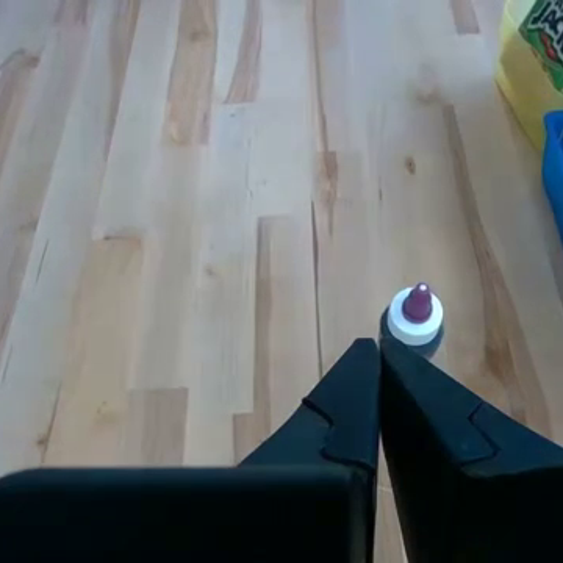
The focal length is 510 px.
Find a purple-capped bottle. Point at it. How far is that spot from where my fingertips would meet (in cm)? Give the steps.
Where the fingertips would meet: at (386, 366), depth ≈ 10.9 cm
Purple-capped bottle: at (412, 322), depth ≈ 25.6 cm
Ahead = object depth - fingertip depth = 25.6 - 10.9 = 14.7 cm
Right of the fingertips ≈ 2.7 cm
Down from the fingertips ≈ 0.3 cm
Total distance = √(ahead² + right² + down²) = √(14.7² + 2.7² + 0.3²) = 14.9 cm
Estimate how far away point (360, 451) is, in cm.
6.1
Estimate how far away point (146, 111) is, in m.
0.46
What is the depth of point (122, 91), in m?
0.48
